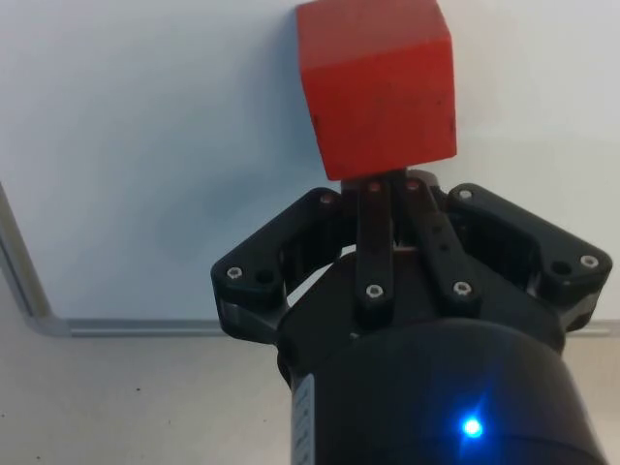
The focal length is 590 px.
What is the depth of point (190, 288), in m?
0.349
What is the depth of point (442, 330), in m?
0.120
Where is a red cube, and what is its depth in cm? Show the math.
Pixel: (377, 86)
Endpoints: (305, 92), (453, 79)
Size in the image = sqrt((453 - 305)^2 + (92 - 79)^2) = 149 px
True size ≈ 4.5 cm
Depth = focal length * true size / size in the image = 590 * 4.5 / 149 = 17.8 cm
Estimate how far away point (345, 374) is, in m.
0.117
